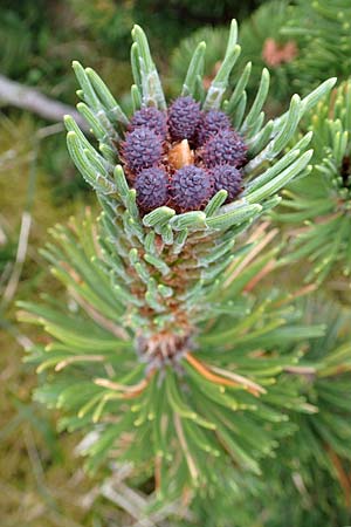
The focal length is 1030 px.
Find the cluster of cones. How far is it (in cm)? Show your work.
Location: (183, 156)
Endpoints: (121, 155), (245, 157)
Size in pixels = sqrt((245 - 121)**2 + (157 - 155)**2) = 124 px
Physical size ~ 2.8 cm
Depth = focal length * physical size / size in pixels = 1030 * 2.8 / 124 = 23.3 cm
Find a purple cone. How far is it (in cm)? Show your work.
Location: (184, 118)
Endpoints: (179, 139), (188, 96)
Size in pixels = sqrt((188 - 179)**2 + (139 - 96)**2) = 44 px
Physical size ~ 1.0 cm
Depth = focal length * physical size / size in pixels = 1030 * 1.0 / 44 = 23.4 cm
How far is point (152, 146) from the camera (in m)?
0.22
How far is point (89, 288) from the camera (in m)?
0.31
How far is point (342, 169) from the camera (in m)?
0.28
